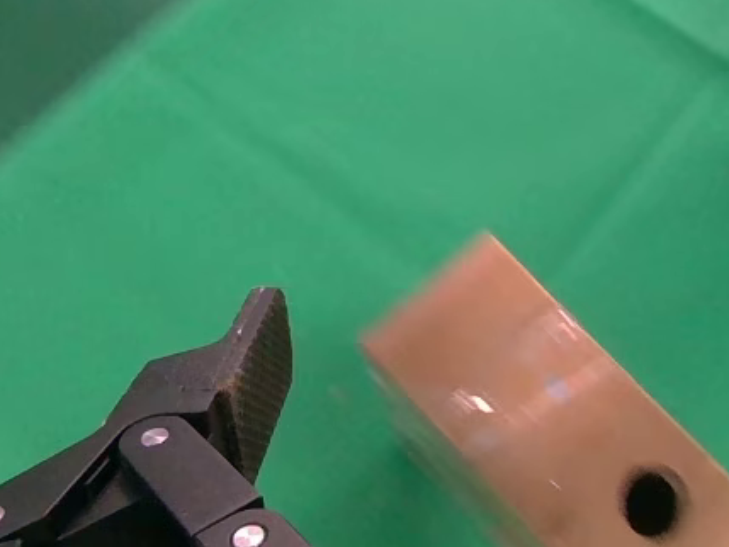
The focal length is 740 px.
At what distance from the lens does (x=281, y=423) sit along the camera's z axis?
43.9cm

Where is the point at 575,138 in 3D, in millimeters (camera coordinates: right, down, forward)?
(141, -91, 480)

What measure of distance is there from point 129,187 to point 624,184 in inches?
12.36

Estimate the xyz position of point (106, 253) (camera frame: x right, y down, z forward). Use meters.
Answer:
(-0.152, -0.012, 0.471)

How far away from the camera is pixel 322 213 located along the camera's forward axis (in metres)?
0.473

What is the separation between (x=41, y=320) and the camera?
1.515 ft

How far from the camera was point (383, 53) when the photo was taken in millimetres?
501

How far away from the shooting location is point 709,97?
0.485m

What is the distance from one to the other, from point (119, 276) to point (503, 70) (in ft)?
0.912

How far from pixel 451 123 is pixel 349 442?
0.214 m

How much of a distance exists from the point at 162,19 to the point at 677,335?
0.394 m

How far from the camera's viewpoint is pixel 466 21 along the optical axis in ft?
1.662

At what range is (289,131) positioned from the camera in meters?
0.488

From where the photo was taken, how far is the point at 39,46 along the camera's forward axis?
0.510 meters

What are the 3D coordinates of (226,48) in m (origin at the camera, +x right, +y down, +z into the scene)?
(-0.088, -0.149, 0.506)

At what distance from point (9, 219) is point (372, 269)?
0.219 m

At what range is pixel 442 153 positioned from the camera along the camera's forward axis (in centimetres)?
48.0

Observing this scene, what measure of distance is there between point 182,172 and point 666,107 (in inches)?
12.71
